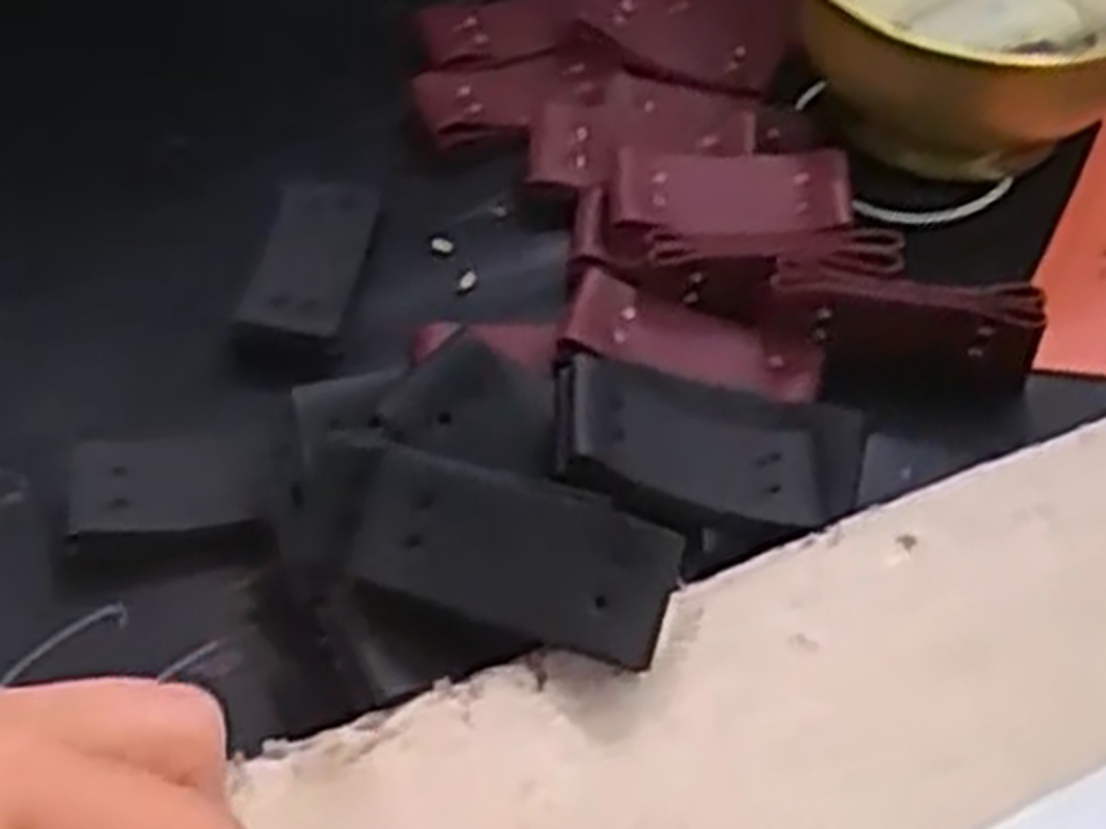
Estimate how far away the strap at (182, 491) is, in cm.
36.5
